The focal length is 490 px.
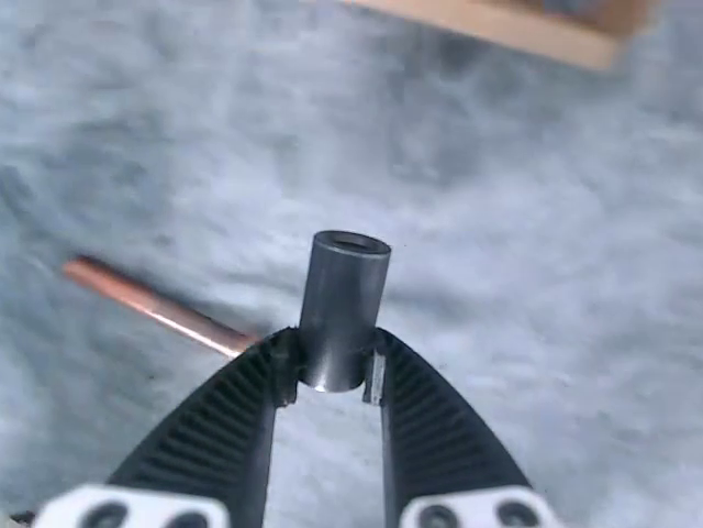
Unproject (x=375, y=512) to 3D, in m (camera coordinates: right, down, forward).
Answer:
(0.007, 0.121, 0.243)

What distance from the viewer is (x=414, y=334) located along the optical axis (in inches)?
7.34

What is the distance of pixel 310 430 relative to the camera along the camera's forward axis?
21.2 centimetres

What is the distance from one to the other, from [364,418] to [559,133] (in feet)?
0.438

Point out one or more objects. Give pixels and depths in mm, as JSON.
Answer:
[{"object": "dark sleeve", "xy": [343, 290], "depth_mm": 109}]

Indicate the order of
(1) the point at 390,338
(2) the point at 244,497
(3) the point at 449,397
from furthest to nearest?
(1) the point at 390,338 → (3) the point at 449,397 → (2) the point at 244,497

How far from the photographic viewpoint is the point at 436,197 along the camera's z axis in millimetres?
163

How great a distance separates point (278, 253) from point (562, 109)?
0.110 m

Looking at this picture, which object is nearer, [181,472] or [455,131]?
[181,472]

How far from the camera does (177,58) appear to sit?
0.521 feet

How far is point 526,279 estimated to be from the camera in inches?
6.84

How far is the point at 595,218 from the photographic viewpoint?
0.532ft

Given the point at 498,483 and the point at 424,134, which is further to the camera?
the point at 424,134

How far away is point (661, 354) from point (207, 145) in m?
0.186

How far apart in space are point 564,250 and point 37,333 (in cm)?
20.2

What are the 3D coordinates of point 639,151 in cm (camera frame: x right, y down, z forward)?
(8.5, -3.5, 15.2)

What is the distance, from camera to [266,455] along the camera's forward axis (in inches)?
3.79

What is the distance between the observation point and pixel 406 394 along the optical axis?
0.104 m
